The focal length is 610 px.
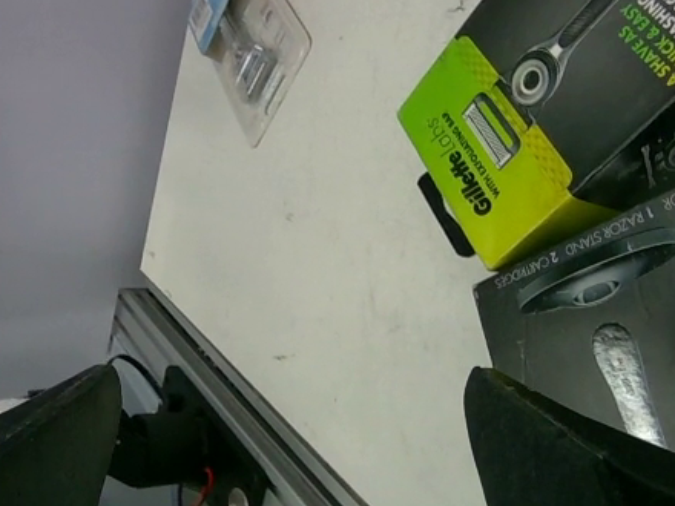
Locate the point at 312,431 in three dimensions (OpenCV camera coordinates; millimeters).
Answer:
(-17, 123, 409)

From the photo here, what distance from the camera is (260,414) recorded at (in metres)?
0.487

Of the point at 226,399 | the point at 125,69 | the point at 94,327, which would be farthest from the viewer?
the point at 94,327

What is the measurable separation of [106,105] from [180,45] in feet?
0.361

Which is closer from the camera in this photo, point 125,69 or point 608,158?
point 608,158

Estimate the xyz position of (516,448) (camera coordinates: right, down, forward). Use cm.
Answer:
(3.3, 3.7, 11.3)

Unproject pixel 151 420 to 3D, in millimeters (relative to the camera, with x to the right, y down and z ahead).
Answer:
(-156, 141, 489)

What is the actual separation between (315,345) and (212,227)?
19.7 cm

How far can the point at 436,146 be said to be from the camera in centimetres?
27.3

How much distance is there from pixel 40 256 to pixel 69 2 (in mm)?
278

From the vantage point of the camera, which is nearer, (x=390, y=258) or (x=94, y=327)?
(x=390, y=258)

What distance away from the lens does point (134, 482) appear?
1.511 feet

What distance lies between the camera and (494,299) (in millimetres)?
237

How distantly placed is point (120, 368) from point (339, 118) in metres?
0.455

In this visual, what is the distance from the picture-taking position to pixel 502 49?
0.815 feet

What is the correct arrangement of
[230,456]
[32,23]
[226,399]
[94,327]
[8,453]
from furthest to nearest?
[94,327]
[32,23]
[226,399]
[230,456]
[8,453]

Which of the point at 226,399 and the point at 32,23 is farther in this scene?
the point at 32,23

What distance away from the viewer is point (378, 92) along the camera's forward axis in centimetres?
39.2

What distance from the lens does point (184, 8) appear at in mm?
690

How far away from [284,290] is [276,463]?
0.427ft

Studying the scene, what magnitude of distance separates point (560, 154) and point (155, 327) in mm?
517

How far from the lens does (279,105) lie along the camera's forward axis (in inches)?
19.14

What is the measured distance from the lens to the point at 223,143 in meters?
0.561
